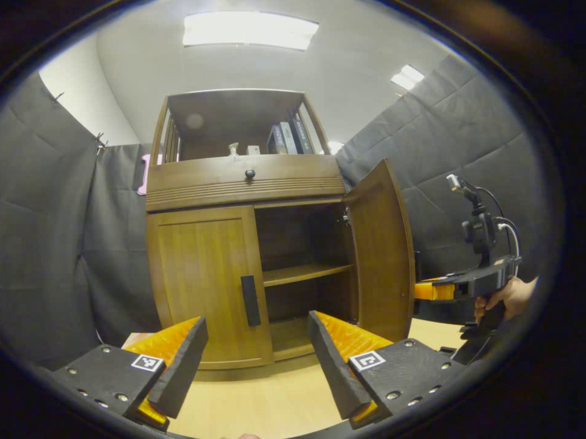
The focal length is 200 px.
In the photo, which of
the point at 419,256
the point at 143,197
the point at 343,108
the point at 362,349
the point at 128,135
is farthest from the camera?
the point at 343,108

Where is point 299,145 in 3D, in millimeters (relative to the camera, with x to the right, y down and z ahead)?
(40, -371, 812)

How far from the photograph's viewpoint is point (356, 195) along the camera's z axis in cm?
55.4

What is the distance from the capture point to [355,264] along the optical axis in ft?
1.88

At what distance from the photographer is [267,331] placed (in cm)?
45.8

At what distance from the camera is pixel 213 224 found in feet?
1.51

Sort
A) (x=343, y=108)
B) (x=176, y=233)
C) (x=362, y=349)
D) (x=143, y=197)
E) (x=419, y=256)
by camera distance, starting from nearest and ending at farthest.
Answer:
1. (x=362, y=349)
2. (x=176, y=233)
3. (x=419, y=256)
4. (x=143, y=197)
5. (x=343, y=108)

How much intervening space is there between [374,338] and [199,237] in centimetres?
45.0

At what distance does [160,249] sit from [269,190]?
346mm

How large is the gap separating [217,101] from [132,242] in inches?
38.03

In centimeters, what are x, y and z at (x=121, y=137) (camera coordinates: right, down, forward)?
(-173.4, -103.2, 128.3)

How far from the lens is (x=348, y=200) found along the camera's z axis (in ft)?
1.95

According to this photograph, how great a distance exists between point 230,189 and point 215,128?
0.63 m

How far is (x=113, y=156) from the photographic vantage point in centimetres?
88.7

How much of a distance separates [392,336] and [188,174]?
28.68 inches

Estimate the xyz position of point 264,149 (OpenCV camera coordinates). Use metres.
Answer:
(-0.142, -0.440, 1.001)

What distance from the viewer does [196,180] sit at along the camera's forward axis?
47.6cm

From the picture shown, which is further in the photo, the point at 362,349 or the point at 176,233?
the point at 176,233

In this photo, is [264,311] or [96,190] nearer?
[264,311]

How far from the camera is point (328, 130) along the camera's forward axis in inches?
95.28

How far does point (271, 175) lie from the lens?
554 mm

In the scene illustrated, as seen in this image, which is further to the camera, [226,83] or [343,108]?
[343,108]

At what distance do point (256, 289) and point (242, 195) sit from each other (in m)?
0.29
